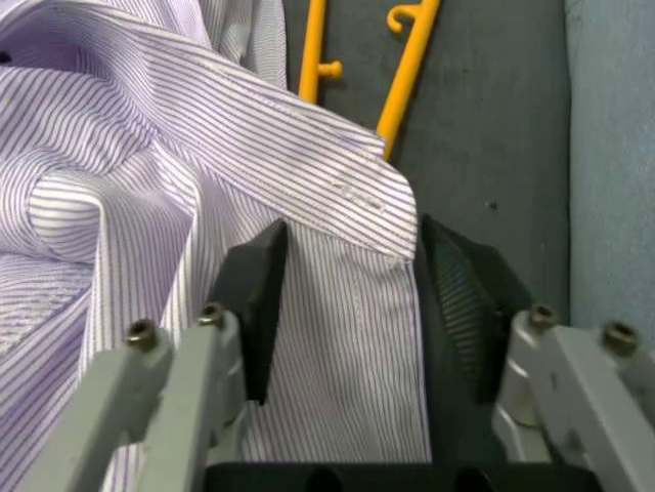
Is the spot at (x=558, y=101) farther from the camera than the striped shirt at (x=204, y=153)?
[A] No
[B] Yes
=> B
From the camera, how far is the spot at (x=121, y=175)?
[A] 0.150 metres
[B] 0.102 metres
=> A
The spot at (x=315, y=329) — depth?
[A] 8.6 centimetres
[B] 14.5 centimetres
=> B
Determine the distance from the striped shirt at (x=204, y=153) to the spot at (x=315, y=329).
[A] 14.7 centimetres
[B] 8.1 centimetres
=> B
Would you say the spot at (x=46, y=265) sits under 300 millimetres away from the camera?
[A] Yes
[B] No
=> A
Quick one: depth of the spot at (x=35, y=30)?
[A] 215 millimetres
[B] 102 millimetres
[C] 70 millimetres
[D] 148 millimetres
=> D
